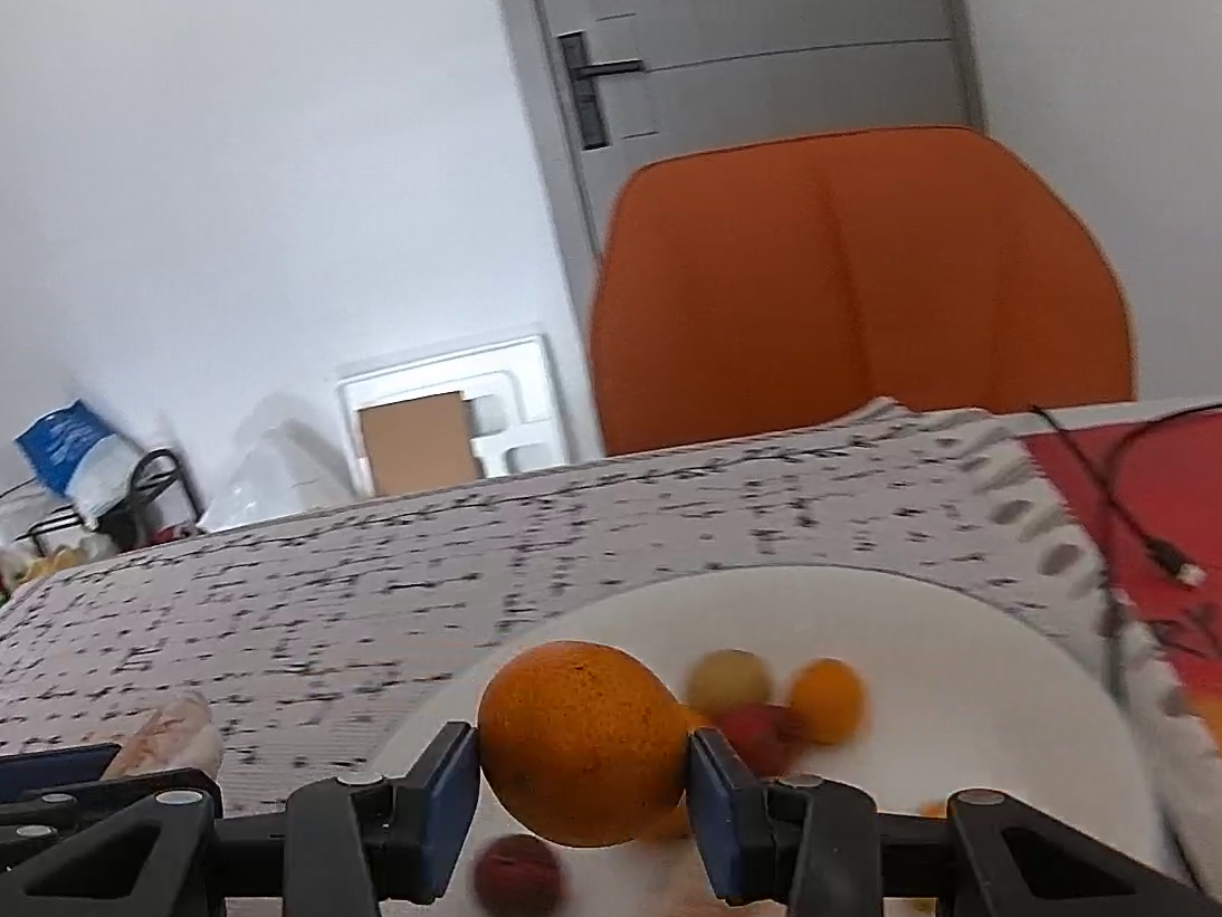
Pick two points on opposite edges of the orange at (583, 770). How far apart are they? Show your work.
Physical size: about 3.3 cm
Endpoints: (583, 643), (583, 847)
Size in the image = 847 - 643 = 204 px
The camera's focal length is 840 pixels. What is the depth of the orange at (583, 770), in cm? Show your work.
Depth = focal length * physical size / size in the image = 840 * 3.3 / 204 = 13.6 cm
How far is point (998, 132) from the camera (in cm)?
133.2
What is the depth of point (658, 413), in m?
0.643
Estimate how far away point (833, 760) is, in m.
0.232
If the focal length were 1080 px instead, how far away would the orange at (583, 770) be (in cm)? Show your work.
Depth = focal length * physical size / size in the image = 1080 * 3.3 / 204 = 17.5 cm
